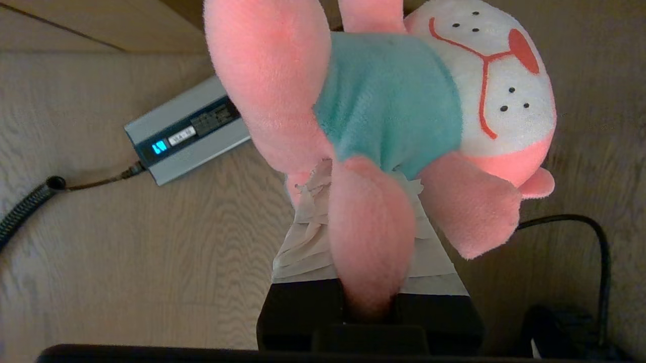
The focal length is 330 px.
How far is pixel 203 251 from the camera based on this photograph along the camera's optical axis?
22.72 inches

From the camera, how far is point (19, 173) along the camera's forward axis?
563mm

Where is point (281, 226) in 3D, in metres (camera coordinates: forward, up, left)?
(0.564, -0.072, 0.071)

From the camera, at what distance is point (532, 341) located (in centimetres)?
54.1

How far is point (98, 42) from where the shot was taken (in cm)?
44.5

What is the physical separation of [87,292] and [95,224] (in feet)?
0.45

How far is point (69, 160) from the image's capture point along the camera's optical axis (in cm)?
55.5

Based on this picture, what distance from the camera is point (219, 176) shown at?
55.2cm

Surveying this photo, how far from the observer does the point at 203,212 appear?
22.22 inches

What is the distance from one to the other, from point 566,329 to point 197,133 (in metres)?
0.62

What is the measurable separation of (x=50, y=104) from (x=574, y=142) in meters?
0.86

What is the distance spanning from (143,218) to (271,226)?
22.6 centimetres

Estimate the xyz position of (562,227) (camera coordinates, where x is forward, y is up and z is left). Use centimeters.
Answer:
(55.4, -7.4, -41.1)

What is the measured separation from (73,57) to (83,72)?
0.03 meters

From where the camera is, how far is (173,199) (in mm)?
562

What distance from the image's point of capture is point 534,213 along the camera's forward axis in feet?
1.80

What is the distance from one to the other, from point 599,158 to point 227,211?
0.63 metres

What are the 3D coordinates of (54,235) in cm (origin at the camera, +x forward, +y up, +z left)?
(58.2, -9.1, 47.9)
